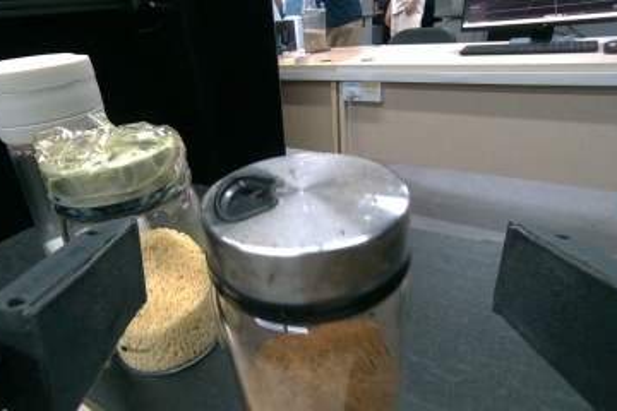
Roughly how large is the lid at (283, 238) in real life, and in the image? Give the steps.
Actual span: about 4.6 cm
Edge pixels: (208, 238), (407, 238)
Span in the image = 407 - 208 = 199 px
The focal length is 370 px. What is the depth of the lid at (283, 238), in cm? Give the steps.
Depth = focal length * actual span / span in the image = 370 * 4.6 / 199 = 8.6 cm
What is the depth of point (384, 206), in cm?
8.7
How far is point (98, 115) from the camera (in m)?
0.208
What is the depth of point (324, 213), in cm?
8.7
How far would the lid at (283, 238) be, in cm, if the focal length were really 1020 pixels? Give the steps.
Depth = focal length * actual span / span in the image = 1020 * 4.6 / 199 = 23.6 cm
